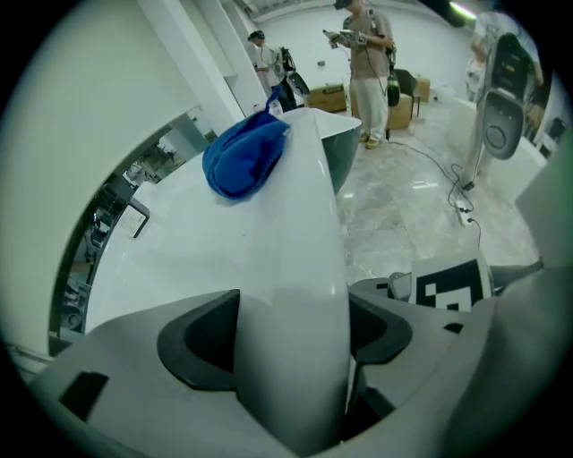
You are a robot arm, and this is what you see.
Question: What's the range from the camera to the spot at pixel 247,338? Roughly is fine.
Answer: It's 8 cm away.

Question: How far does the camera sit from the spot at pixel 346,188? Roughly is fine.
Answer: It's roughly 101 cm from the lens.

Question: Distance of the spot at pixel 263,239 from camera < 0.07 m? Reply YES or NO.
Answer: NO

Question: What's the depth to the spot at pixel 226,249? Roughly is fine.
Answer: The depth is 11 cm.

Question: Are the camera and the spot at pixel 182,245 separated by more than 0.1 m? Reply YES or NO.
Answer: YES

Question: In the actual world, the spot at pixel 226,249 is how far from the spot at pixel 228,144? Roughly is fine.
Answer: The distance is about 10 cm.

